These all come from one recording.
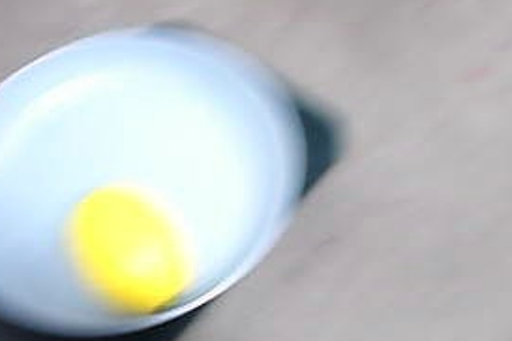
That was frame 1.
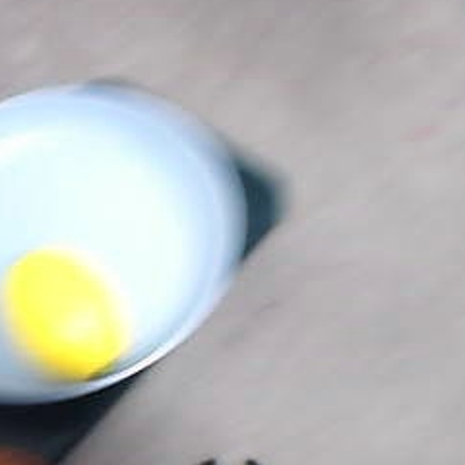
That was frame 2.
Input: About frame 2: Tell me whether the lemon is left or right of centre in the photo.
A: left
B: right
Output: A
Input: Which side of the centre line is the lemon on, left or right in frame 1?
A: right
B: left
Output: B
